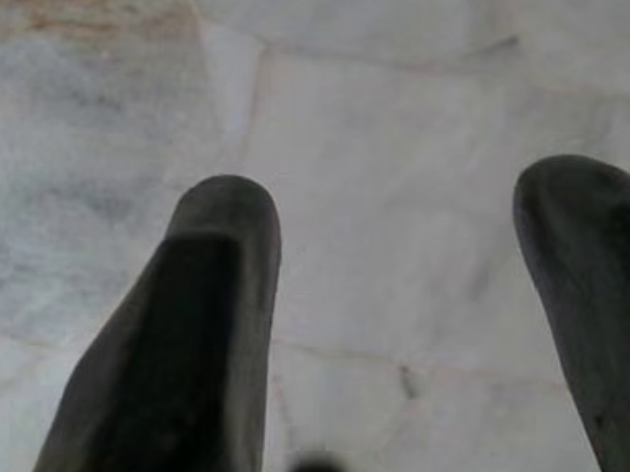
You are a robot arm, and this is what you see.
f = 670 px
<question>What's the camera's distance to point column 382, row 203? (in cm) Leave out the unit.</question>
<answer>69</answer>
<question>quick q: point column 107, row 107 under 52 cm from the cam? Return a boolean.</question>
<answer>false</answer>
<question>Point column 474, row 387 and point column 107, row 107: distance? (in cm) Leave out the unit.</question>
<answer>48</answer>
